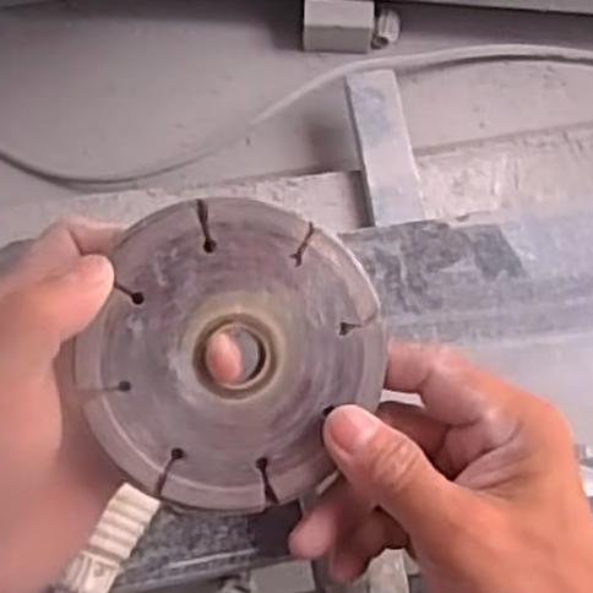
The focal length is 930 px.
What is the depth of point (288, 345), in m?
0.312
